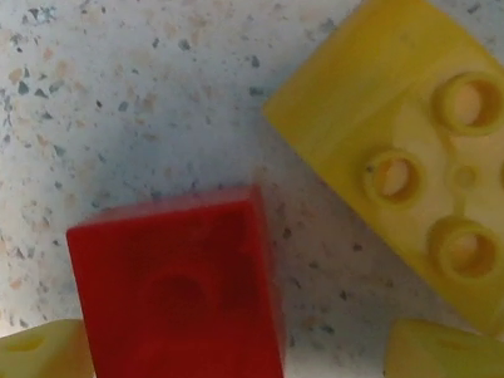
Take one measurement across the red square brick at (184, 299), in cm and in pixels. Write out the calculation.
True size: about 3.2 cm
Edge pixels: (84, 318), (273, 284)
Size in pixels = sqrt((273 - 84)^2 + (318 - 284)^2) = 192 px
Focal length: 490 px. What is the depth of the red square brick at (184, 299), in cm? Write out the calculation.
Depth = focal length * true size / size in pixels = 490 * 3.2 / 192 = 8.2 cm
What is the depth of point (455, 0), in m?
0.09
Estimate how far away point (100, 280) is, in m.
0.08
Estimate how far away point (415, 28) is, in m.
0.08
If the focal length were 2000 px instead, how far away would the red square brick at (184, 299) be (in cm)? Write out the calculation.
Depth = focal length * true size / size in pixels = 2000 * 3.2 / 192 = 33.3 cm
